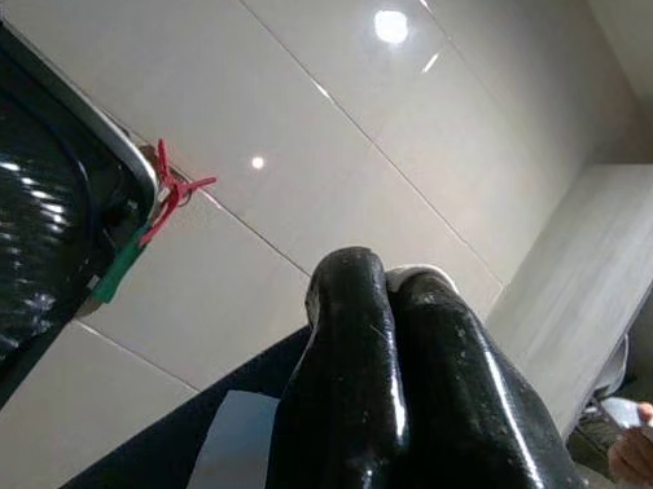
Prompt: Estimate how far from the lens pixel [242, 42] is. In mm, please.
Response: 851 millimetres

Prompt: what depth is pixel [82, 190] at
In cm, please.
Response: 53.0 centimetres

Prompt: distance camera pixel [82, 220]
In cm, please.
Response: 53.7 centimetres

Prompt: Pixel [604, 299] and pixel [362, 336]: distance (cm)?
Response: 116.3 centimetres

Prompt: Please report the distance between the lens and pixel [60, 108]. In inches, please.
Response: 19.8 inches

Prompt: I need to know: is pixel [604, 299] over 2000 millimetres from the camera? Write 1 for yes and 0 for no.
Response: 0

